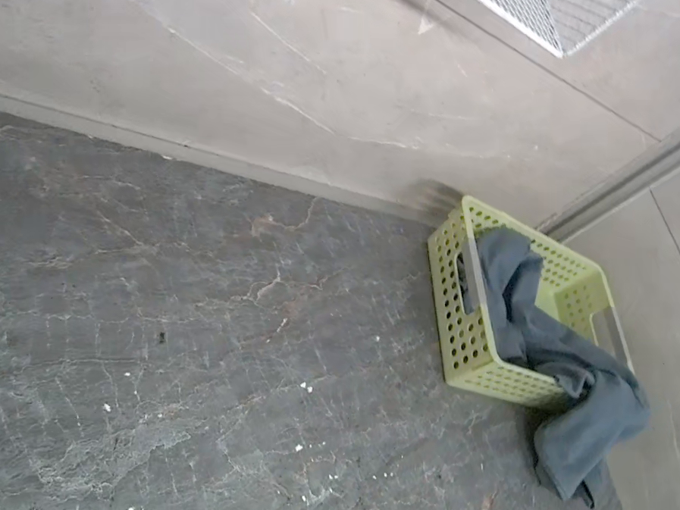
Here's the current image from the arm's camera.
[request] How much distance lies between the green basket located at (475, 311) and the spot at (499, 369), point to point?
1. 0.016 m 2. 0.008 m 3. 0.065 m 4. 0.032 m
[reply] 3. 0.065 m
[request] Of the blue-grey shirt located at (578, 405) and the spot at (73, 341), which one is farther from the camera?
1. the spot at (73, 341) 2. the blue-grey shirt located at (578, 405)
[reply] 2. the blue-grey shirt located at (578, 405)
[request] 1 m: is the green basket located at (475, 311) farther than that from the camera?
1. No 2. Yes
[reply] 1. No
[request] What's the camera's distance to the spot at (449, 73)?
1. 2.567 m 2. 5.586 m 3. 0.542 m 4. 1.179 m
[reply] 3. 0.542 m
